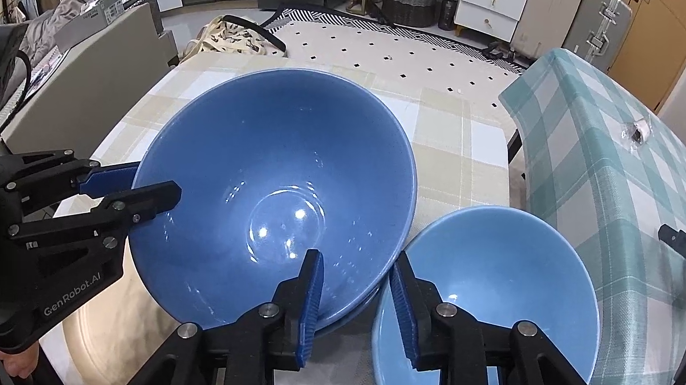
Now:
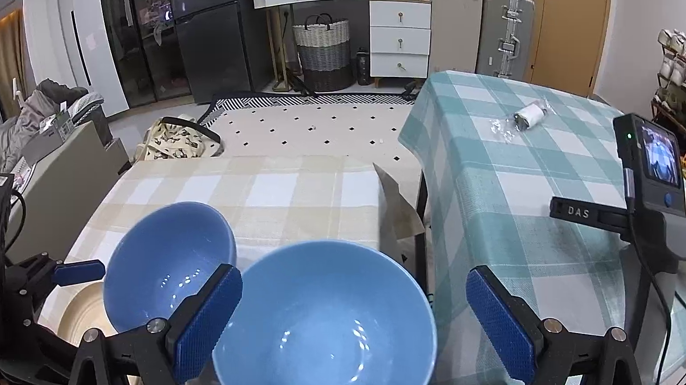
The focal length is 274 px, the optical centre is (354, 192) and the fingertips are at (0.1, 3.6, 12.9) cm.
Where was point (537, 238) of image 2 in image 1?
[651, 259]
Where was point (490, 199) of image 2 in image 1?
[627, 207]
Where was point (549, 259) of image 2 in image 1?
[655, 283]
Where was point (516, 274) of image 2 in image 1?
[640, 290]
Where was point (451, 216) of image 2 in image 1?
[575, 206]
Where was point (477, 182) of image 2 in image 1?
[617, 184]
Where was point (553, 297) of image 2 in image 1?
[654, 319]
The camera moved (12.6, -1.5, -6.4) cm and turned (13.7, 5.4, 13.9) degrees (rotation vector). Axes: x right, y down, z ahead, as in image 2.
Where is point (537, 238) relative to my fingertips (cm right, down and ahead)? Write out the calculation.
Match in image 1: (651, 259)
Lens distortion: too large to triangulate
Depth ≈ 22.4 cm
Right of the camera ≈ 18.1 cm
Down from the camera ≈ 4.6 cm
From the fingertips = (right, down, depth) - fingertips = (18.1, 4.6, 22.4) - (0.1, 3.6, 12.9) = (18.0, 1.0, 9.5) cm
Would the fingertips close on that exact spot? no
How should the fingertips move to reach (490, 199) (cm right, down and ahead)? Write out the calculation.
Match in image 1: (627, 207)
Lens distortion: too large to triangulate
Depth ≈ 26.5 cm
Right of the camera ≈ 14.5 cm
Down from the camera ≈ 0.8 cm
From the fingertips = (right, down, depth) - fingertips = (14.5, 0.8, 26.5) - (0.1, 3.6, 12.9) = (14.4, -2.8, 13.6) cm
Would the fingertips close on that exact spot? no
